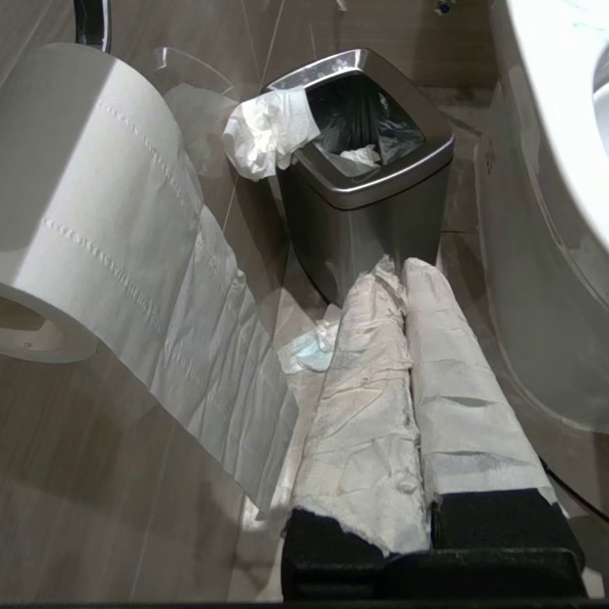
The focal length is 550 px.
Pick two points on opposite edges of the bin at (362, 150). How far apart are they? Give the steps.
Physical span ≈ 27.2 cm
Endpoints: (339, 54), (388, 254)
Span in pixels = √((388 − 339)² + (254 − 54)²) = 206 px
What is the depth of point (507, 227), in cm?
77.6
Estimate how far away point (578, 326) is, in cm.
56.7
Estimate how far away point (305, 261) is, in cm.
84.0
